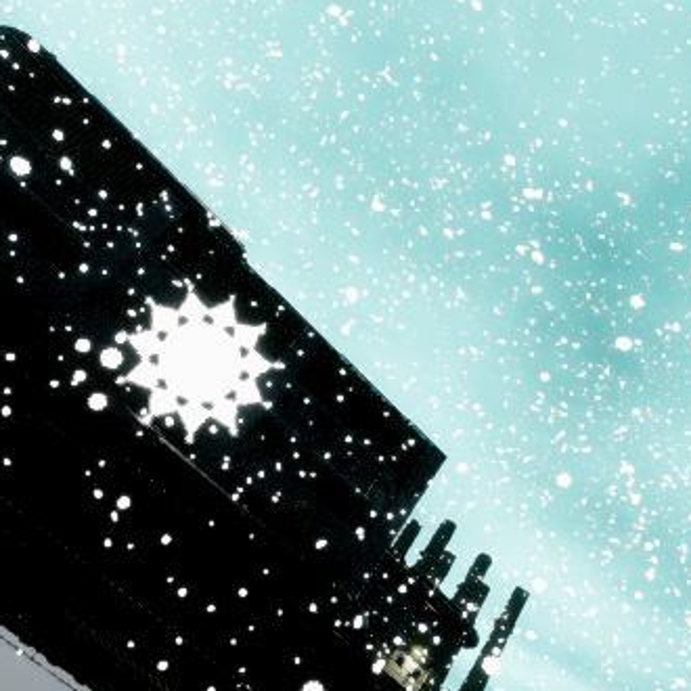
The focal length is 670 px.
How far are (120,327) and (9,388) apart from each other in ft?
23.4

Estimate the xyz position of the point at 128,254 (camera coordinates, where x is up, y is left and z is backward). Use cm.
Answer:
(354, 843, -2697)

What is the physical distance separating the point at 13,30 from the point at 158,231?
9.85 m

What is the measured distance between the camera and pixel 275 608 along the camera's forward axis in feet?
69.9

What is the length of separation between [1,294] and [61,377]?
11.9ft

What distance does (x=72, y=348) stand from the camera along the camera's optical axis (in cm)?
2547

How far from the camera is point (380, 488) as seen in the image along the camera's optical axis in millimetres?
29705

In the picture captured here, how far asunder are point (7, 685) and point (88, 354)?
1514cm

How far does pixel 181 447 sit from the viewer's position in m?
26.3

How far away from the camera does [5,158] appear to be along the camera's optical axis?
26.2 m

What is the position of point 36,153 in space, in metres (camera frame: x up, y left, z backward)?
(7.32, 11.78, -26.69)

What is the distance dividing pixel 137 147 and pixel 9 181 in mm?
5386

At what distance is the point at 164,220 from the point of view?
1099 inches

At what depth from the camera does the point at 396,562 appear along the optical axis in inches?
1767

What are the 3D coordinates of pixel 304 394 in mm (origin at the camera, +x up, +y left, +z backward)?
(-2160, 1687, -29040)

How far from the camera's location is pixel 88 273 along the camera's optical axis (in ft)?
85.8

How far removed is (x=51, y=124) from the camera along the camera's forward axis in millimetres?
27057
